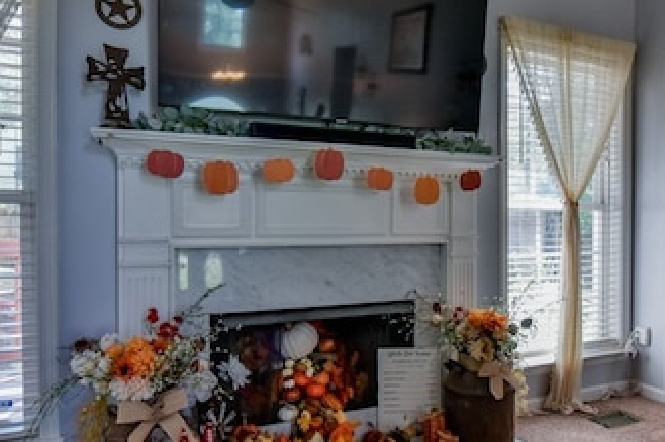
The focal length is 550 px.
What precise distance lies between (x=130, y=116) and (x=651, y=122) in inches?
115

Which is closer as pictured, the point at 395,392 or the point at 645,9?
the point at 395,392

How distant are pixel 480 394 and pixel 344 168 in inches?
47.8

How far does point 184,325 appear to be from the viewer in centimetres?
236

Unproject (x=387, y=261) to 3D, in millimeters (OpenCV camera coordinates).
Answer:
(285, 206, 2730)

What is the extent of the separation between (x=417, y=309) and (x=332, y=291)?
474 mm

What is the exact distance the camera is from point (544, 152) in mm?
3043

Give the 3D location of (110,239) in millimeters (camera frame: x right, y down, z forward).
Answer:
(-878, 77, 2293)

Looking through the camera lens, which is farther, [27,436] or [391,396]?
[391,396]

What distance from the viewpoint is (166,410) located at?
200 cm

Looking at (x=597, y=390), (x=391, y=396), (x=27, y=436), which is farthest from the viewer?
(x=597, y=390)

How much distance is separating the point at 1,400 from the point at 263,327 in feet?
3.41

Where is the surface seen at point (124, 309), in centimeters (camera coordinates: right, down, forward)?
(-81, 36, 225)

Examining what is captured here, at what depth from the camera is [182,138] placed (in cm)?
223

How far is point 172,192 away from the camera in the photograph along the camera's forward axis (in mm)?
2309

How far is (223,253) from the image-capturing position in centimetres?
243

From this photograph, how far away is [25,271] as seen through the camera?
86.5 inches

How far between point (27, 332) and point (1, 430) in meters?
0.37

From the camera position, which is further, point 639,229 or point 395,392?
point 639,229

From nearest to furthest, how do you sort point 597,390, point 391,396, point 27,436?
point 27,436 < point 391,396 < point 597,390

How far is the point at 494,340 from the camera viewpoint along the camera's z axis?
2.48 m

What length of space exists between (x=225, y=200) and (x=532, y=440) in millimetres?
1920

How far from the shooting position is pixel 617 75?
3204 mm
